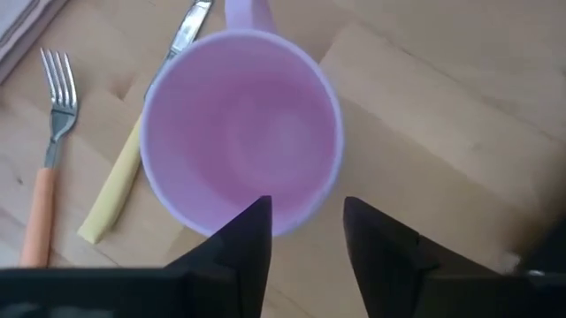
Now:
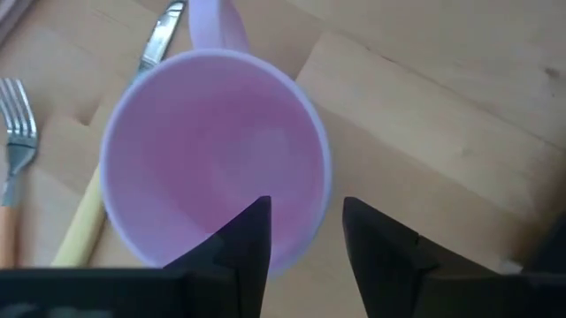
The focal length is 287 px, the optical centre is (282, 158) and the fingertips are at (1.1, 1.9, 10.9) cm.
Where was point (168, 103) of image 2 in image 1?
[199, 81]
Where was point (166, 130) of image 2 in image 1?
[196, 104]
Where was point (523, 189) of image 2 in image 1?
[529, 186]
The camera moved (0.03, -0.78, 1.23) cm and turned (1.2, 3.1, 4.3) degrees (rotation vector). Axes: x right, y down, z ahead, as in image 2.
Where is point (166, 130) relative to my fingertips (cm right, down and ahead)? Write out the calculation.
In image 1: (196, 104)
Lens distortion: small
Without the rotation = (196, 104) rotated by (-1.2, -3.1, -4.3) degrees = (175, 117)
Shift in y = 117 - 130 = -13 px
Pixels from centre = 117 - 158 = -41 px
Depth = (focal length * move down - pixels from centre * move ahead) / shift = (287 * (-0.78) - (-41) * 1.23) / (-13) = (-223.86 - (-50.43)) / (-13) = -173.43 / (-13) = 13.3 cm
Right of the camera = (x - centre x) * depth / focal length = (166 - 282) * 13.3 / 287 = -5.4 cm
Down from the camera = (y - centre y) * depth / focal length = (130 - 158) * 13.3 / 287 = -1.3 cm
Offset = (right, down, depth) - fingertips = (-5.4, -1.3, 13.3) - (1.1, 1.9, 10.9) = (-6.5, -3.2, 2.4) cm
Is that point where the fingertips would close? no
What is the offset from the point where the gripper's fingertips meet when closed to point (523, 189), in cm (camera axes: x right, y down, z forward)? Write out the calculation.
In image 1: (529, 186)
Lens distortion: small
Without the rotation = (529, 186) rotated by (-1.2, -3.1, -4.3) degrees = (505, 173)
Shift in x = 505 - 523 = -18 px
Pixels from centre = 505 - 282 = 223 px
Depth = (focal length * move right - pixels from centre * move ahead) / shift = (287 * 0.03 - 223 * 1.23) / (-18) = (8.61 - 274.29) / (-18) = -265.68 / (-18) = 14.8 cm
Right of the camera: about 12.6 cm
Down from the camera: about 1.6 cm
Offset = (right, down, depth) - fingertips = (12.6, 1.6, 14.8) - (1.1, 1.9, 10.9) = (11.5, -0.3, 3.9) cm
Is that point where the fingertips would close? no
